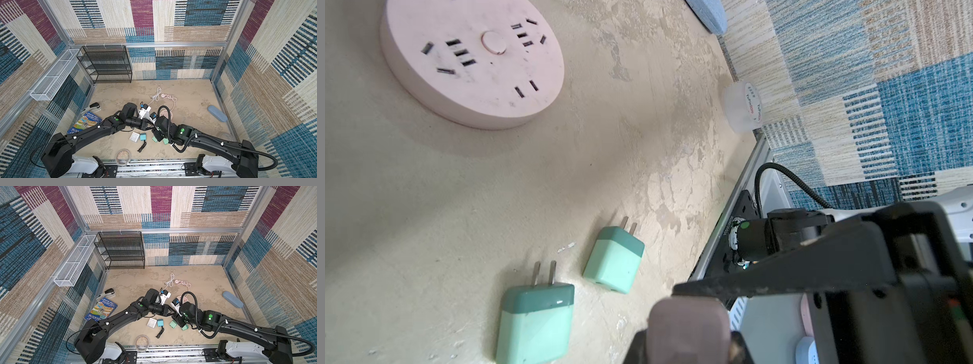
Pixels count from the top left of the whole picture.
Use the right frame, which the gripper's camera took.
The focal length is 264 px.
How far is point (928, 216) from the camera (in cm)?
9.9
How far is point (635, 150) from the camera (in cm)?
31.0
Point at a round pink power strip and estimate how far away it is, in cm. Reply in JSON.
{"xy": [472, 46], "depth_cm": 17.3}
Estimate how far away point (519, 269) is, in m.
0.197
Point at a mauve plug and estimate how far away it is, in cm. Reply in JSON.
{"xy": [685, 317], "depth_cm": 8.2}
